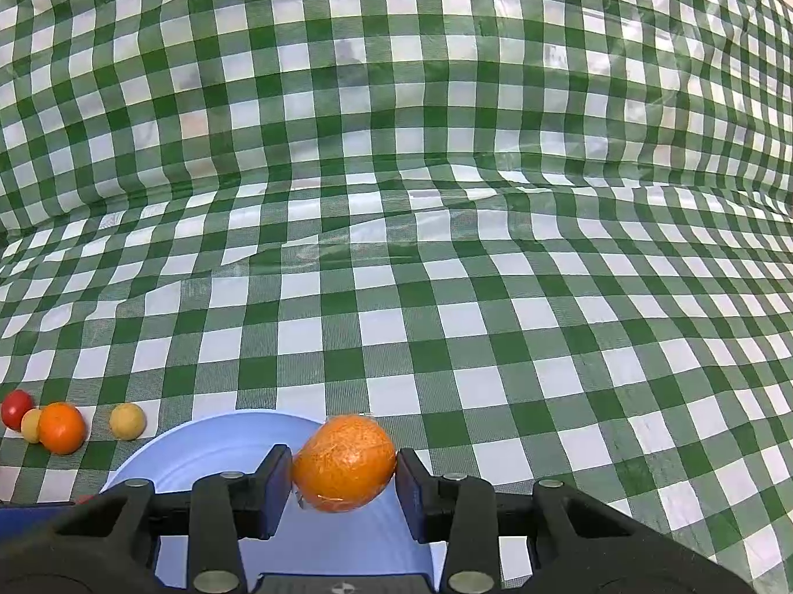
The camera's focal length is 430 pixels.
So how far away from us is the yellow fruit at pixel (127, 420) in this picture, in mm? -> Approximately 274 mm.
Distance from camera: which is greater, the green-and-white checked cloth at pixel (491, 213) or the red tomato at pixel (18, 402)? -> The green-and-white checked cloth.
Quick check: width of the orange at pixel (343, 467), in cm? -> About 3.4 cm, judging by the image.
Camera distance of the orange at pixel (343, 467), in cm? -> 13.1 cm or so.
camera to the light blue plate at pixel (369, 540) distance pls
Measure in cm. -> Close to 22.1 cm.
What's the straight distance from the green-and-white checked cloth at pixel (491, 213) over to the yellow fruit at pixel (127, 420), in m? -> Close to 0.370 m.
